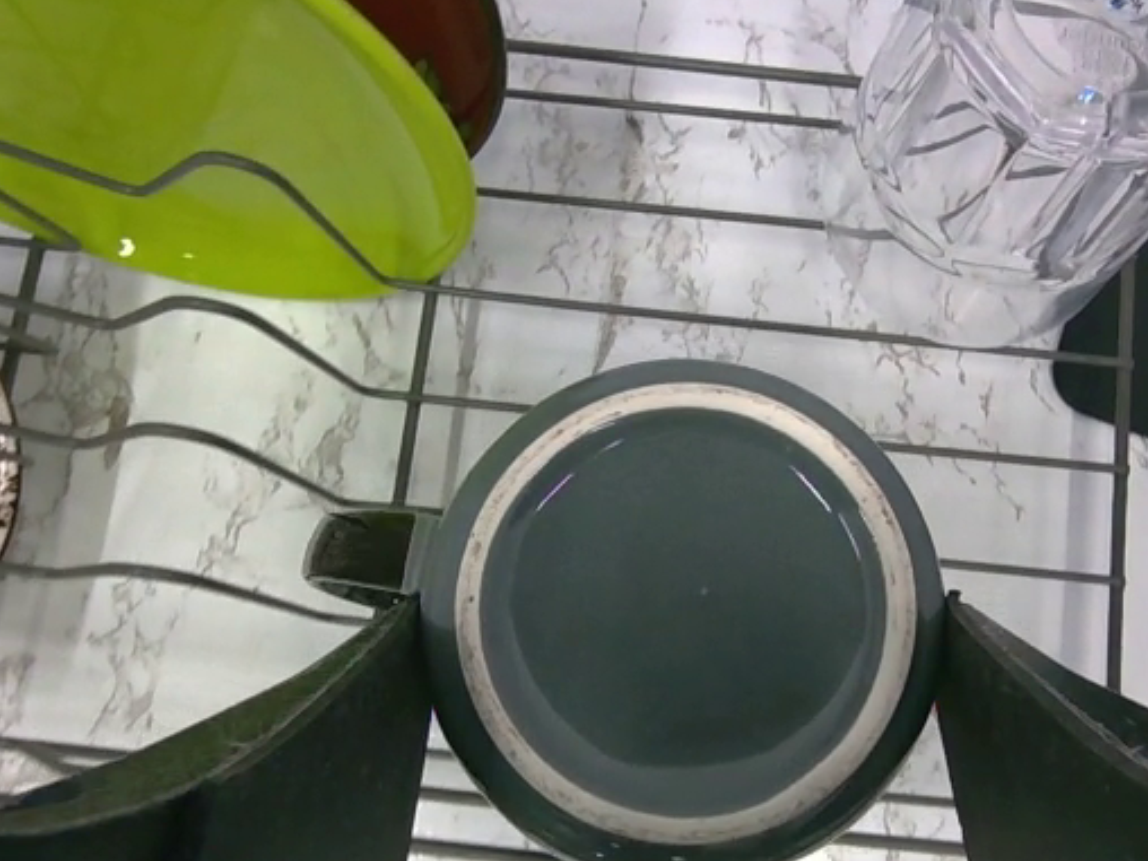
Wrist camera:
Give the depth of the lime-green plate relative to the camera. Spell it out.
one hundred seventy-three millimetres
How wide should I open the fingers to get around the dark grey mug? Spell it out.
seventy-eight millimetres
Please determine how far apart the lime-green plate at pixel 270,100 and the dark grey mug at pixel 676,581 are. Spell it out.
one hundred twenty-nine millimetres
